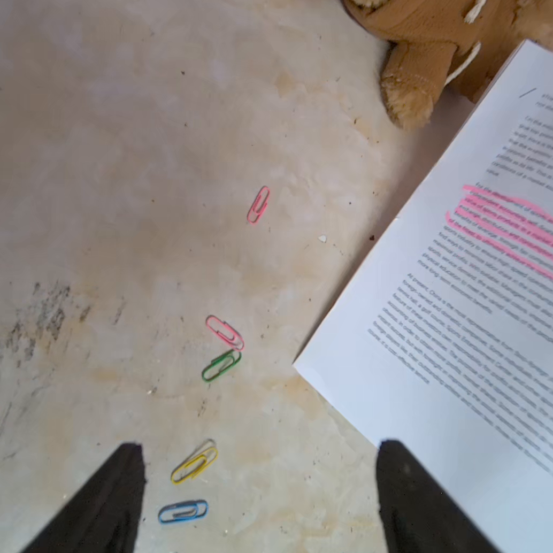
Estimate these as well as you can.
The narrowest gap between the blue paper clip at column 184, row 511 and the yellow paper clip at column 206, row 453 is 1.0 cm.
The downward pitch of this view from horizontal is 58°.
